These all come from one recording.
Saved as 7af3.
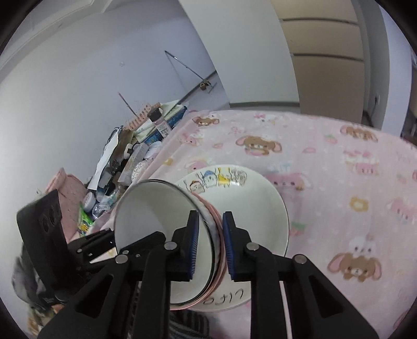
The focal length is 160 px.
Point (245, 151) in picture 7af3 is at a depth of 0.315 m.
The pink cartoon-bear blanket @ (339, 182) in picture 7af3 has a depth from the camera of 0.190 m.
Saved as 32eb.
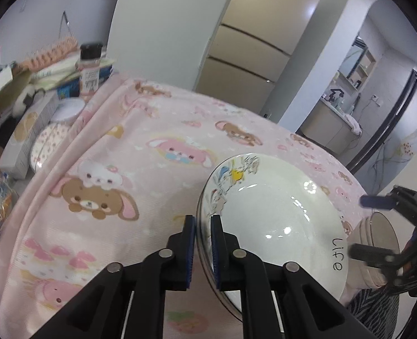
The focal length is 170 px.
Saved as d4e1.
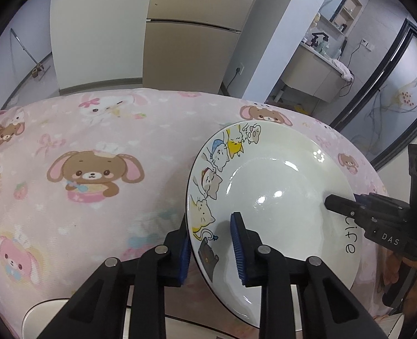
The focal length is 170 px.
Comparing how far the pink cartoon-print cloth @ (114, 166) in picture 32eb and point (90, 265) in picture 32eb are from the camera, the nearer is point (90, 265) in picture 32eb.
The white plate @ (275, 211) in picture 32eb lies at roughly 0.199 m from the camera.
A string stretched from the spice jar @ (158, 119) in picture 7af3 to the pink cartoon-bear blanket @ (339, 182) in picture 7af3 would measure 0.460 m.
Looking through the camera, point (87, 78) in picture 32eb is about 0.199 m away.
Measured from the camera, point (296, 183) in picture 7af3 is 0.227 m away.
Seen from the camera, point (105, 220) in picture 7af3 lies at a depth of 0.339 m.
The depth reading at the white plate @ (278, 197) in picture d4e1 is 0.157 m.
